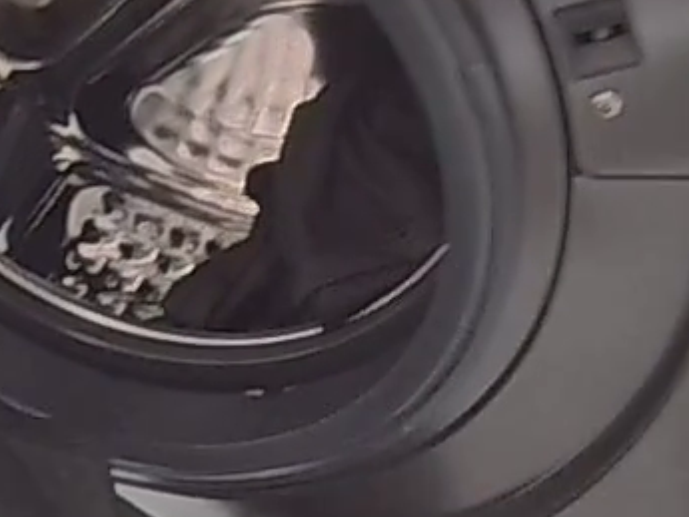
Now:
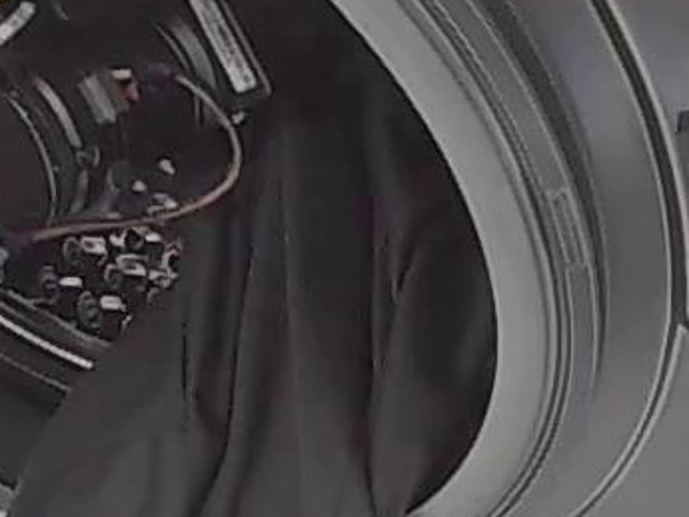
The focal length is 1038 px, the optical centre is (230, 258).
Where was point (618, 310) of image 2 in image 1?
[530, 165]
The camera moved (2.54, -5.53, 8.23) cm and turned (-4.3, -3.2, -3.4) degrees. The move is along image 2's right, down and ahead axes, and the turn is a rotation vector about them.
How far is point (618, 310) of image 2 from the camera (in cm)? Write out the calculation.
Same point in image 1: (530, 165)
Lens distortion: too large to triangulate
Depth: about 21.1 cm
